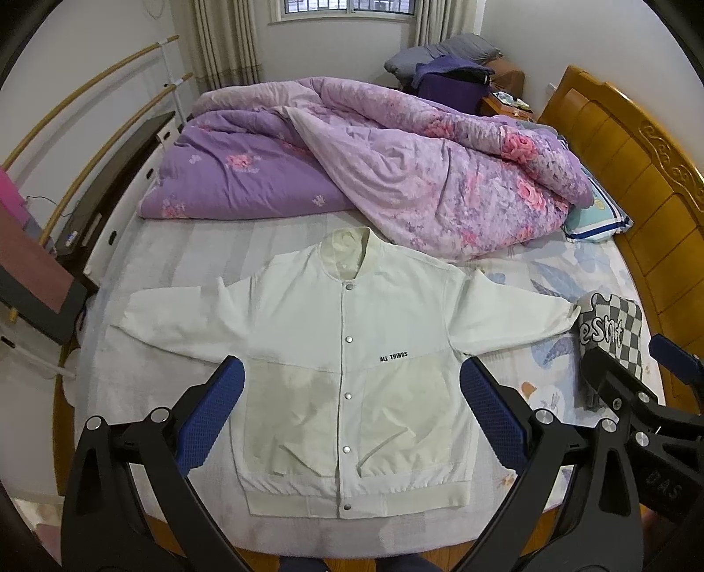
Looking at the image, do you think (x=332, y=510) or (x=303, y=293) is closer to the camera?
(x=332, y=510)

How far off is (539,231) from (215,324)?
0.94m

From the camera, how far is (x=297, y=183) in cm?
73.5

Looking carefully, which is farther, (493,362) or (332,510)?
(493,362)

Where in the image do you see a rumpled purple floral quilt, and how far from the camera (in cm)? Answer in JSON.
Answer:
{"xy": [374, 163], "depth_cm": 70.3}

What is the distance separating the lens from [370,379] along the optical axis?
0.54 meters

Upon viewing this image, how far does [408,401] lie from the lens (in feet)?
1.71

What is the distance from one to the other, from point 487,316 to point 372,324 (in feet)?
0.98

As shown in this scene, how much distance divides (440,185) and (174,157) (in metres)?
0.95

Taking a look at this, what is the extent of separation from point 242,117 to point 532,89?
199.7cm

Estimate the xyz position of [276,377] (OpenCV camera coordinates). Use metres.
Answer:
(-0.160, 0.197, 0.535)

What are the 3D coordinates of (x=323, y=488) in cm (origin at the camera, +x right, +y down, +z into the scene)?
(-5.6, 39.7, 41.7)

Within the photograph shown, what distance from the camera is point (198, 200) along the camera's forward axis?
0.72 meters

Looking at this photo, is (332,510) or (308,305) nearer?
(332,510)

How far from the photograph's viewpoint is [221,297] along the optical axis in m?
0.62

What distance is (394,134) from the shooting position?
76.0 centimetres

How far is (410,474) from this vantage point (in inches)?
16.97

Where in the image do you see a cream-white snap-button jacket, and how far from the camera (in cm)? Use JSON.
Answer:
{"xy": [352, 352], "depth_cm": 57.4}

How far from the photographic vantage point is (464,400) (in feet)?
1.71
